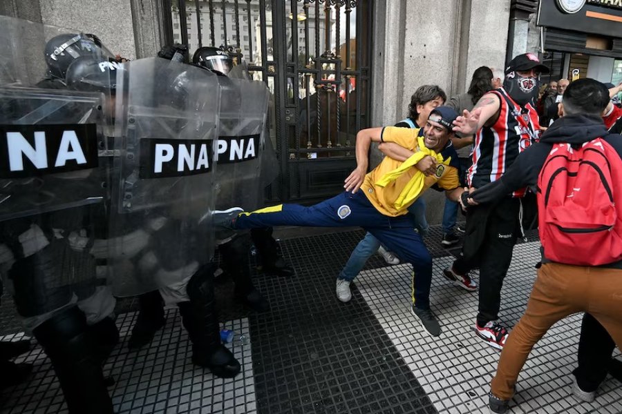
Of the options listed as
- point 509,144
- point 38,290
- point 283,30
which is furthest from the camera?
point 283,30

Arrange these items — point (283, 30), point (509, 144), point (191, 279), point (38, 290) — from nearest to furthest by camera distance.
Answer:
point (38, 290), point (191, 279), point (509, 144), point (283, 30)

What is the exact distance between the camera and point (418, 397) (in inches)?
81.3

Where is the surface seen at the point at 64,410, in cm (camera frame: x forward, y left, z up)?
(198, 140, -116)

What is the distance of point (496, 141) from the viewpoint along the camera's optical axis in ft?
7.74

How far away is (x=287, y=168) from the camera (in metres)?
4.53

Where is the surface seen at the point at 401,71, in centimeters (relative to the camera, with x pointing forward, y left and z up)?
(455, -117, 177)

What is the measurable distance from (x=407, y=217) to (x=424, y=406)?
130 cm

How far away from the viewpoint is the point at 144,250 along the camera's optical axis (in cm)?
169

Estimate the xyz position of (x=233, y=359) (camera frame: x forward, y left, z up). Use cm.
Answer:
(222, 49, -97)

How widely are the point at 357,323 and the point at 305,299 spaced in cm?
54

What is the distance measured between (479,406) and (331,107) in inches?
144

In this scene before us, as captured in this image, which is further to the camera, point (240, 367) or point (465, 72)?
point (465, 72)

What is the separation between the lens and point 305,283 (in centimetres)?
331

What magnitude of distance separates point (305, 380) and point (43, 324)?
1428 mm

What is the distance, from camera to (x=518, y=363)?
1804 mm

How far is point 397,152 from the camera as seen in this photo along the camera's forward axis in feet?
8.16

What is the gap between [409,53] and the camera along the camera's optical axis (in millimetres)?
4500

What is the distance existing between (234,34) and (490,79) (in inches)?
117

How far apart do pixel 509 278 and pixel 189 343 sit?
117 inches

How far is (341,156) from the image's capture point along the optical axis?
15.7 ft

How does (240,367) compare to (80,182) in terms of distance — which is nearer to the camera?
(80,182)

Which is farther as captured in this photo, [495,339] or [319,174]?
[319,174]
